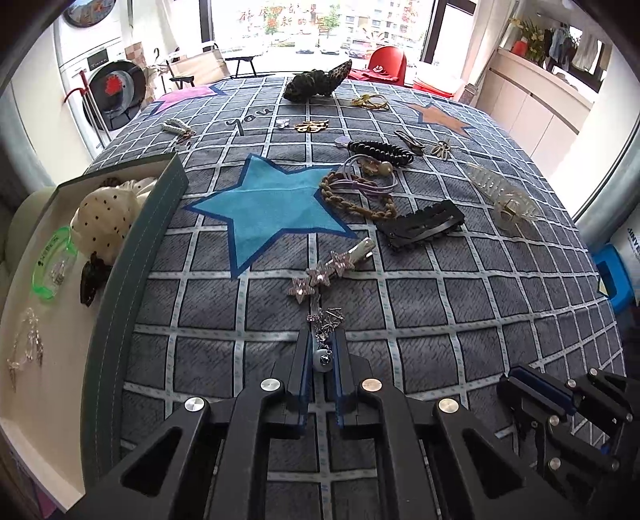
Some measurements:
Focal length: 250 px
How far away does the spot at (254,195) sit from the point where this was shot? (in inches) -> About 7.3 inches from the camera.
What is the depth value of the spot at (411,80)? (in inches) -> That's 53.1 inches.
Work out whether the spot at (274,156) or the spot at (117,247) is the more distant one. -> The farther one is the spot at (274,156).
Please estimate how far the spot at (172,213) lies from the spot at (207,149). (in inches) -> Just about 3.9 inches.
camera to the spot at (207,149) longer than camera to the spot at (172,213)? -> yes
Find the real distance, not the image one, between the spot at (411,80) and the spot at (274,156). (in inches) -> approx 74.8 inches
